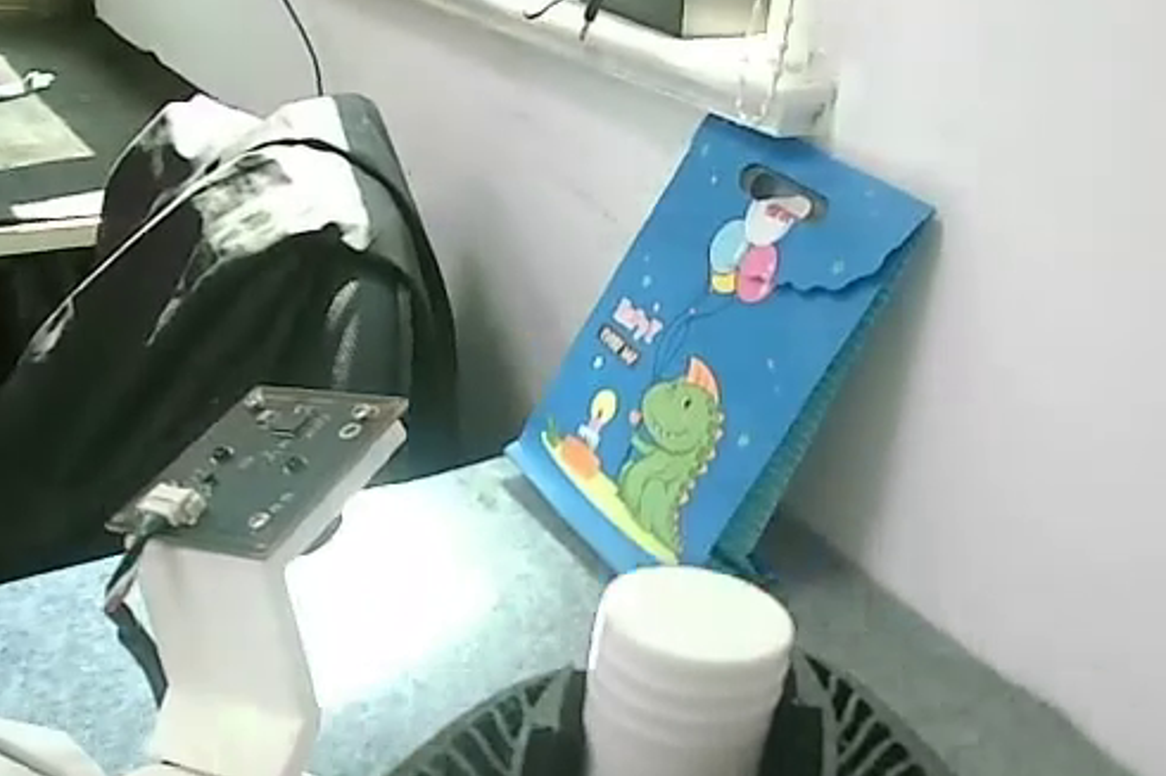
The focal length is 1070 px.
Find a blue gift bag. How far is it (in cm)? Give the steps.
Location: (713, 359)
Edges: (603, 564), (818, 149)
Apparent size = sqrt((818 - 603)**2 + (564 - 149)**2) = 467 px
Physical size ~ 26.4 cm
Depth = focal length * physical size / apparent size = 1070 * 26.4 / 467 = 60.5 cm
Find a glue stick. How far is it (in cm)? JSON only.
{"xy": [687, 646], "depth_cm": 11.5}
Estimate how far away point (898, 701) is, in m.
0.56
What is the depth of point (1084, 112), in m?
0.48
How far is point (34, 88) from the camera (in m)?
1.24
